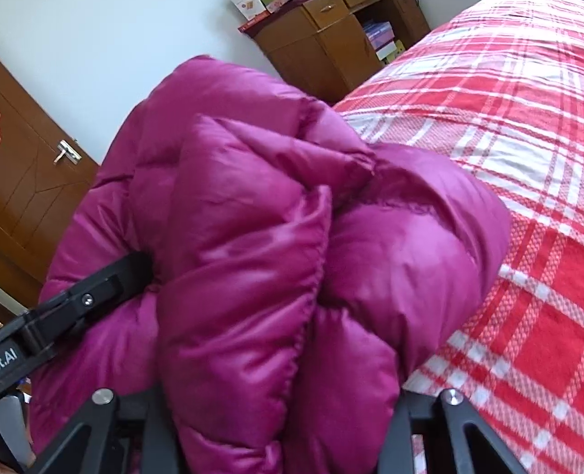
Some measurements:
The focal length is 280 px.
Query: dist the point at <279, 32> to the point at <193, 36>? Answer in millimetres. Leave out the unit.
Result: 468
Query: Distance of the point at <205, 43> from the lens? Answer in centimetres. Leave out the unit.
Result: 118.5
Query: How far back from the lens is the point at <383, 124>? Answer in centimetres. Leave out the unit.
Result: 21.3
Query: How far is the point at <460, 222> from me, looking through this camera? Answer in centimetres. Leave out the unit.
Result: 7.9
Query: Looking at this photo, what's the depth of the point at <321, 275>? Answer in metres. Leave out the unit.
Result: 0.071
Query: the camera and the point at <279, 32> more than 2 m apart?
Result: no
